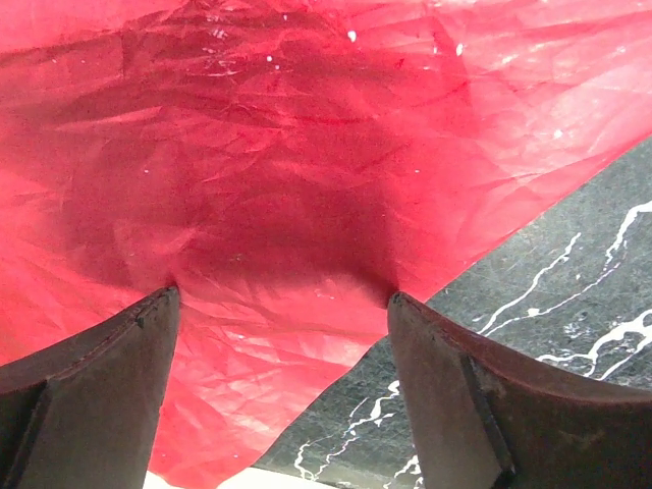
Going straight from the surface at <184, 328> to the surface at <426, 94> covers 0.108m.
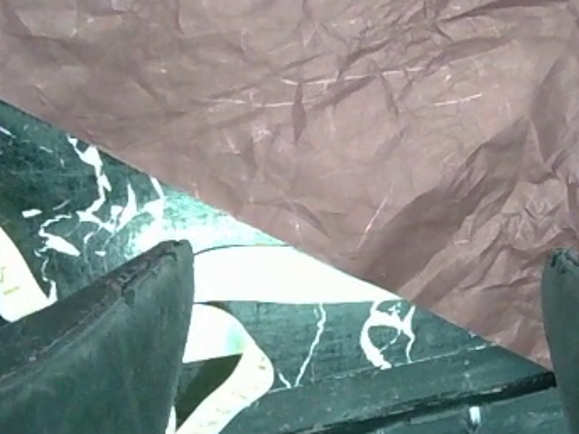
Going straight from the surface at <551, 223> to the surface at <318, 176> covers 0.123m.
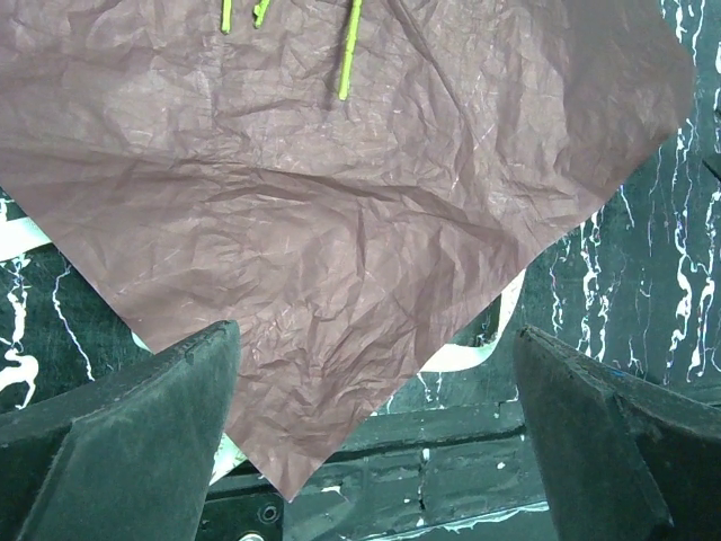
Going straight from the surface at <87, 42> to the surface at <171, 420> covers 0.251m.
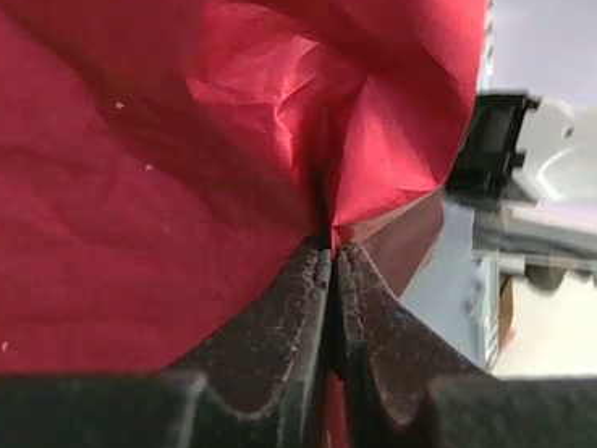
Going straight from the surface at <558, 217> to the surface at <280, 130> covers 0.790m.
